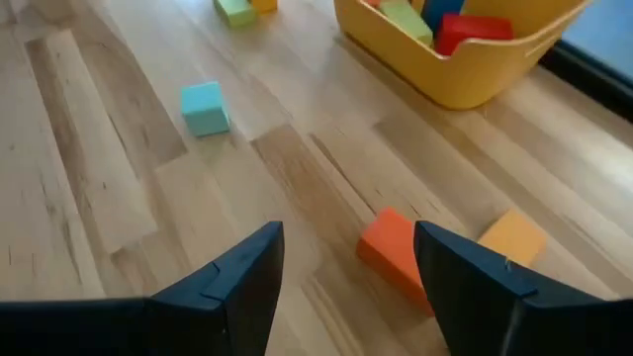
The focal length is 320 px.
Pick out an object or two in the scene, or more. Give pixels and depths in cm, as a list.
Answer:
- red-orange block (392,251): 18.4 cm

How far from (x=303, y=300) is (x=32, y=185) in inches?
8.79

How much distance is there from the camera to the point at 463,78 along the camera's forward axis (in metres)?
0.24

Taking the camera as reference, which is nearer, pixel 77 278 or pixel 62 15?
pixel 77 278

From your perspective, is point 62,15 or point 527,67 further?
point 62,15

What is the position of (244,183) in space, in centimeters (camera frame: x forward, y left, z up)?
(24.2, 5.8, -0.3)

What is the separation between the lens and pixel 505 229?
206mm

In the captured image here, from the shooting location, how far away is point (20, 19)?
1.141ft

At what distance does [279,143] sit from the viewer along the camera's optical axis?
260 mm

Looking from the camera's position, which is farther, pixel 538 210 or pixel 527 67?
pixel 527 67

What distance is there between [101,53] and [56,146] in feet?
0.38

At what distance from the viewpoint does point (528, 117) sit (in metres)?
0.28

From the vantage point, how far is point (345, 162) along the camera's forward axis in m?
0.25

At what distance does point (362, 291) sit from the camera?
0.660 ft

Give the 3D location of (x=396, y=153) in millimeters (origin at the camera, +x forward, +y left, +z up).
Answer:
(255, -58, 20)

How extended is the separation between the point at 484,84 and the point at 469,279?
0.706 ft

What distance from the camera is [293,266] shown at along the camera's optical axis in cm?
20.9

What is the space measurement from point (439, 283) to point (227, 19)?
0.34 metres
